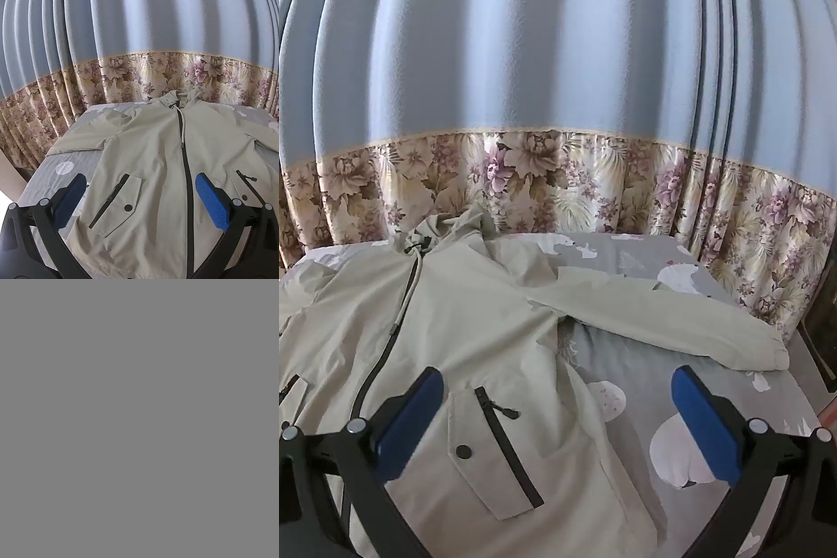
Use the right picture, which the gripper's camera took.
Question: Would you say the grey sheet at (645, 381) sits under 0.2 metres away from the camera?
Answer: No.

Question: Compare the depth of the spot at pixel (529, 494) and the spot at pixel (491, 238); which is closer to the camera?
Answer: The nearer one is the spot at pixel (529, 494).

Question: how far away is the grey sheet at (645, 381) from the spot at pixel (491, 238)
Answer: My estimate is 0.454 metres.

Question: From this vantage point, how far off is the spot at pixel (382, 171)?
Answer: The spot at pixel (382, 171) sits about 0.516 metres away.

Question: Estimate the distance that separates the spot at pixel (735, 358) and the spot at pixel (382, 171).
Answer: Roughly 0.781 metres in a straight line.

